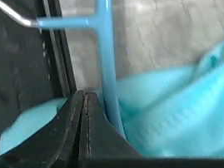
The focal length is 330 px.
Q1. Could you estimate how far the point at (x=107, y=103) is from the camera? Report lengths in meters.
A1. 0.142

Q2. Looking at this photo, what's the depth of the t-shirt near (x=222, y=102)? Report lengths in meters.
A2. 0.133

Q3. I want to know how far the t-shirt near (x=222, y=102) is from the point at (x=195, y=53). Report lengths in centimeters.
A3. 2.6

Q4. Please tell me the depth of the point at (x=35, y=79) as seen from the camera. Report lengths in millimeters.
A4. 154

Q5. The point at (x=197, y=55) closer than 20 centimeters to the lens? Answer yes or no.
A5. yes

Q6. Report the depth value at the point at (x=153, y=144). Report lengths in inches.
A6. 5.5

